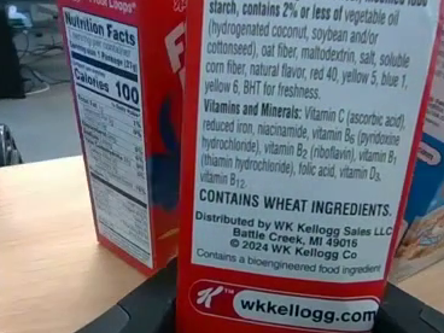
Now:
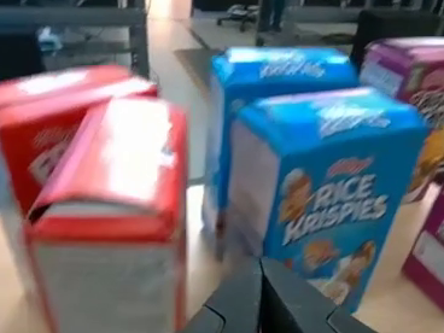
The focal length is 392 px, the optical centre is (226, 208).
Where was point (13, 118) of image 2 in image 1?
out of view
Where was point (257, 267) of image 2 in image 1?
on the gripper
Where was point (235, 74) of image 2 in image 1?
out of view
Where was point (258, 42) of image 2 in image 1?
hidden
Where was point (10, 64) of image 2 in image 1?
out of view
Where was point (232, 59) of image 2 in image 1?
out of view
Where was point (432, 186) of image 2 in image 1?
out of view
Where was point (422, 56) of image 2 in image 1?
out of view
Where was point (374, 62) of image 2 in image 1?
out of view
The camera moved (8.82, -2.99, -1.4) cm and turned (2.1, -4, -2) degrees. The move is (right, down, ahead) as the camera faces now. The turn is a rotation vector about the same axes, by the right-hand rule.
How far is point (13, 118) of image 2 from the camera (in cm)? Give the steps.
Match in image 1: out of view, so can't triangulate
Depth by eye ≈ 14.4 cm
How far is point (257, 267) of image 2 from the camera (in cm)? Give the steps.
Match in image 1: it moves with the camera, so can't triangulate
Depth by eye ≈ 9.9 cm
